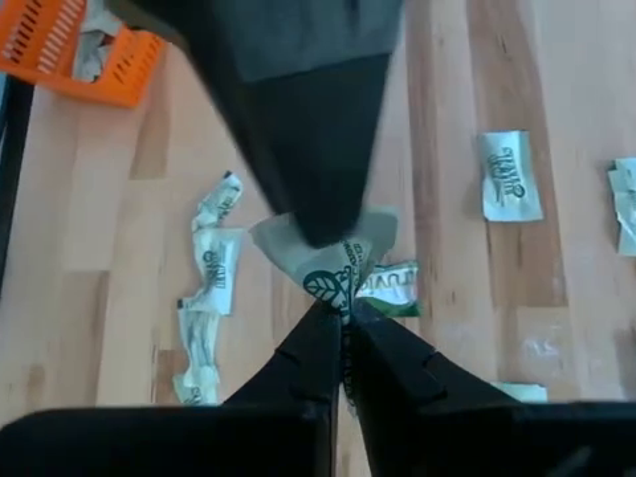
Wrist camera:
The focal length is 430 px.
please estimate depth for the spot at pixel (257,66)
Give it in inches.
about 2.9 inches

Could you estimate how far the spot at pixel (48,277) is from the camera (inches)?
about 12.6 inches

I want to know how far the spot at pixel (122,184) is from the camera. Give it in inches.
about 12.9 inches

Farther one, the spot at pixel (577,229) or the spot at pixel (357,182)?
the spot at pixel (577,229)

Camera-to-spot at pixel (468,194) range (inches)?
about 11.1 inches

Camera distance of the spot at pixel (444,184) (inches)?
about 11.3 inches

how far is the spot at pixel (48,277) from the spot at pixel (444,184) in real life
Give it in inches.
about 11.7 inches

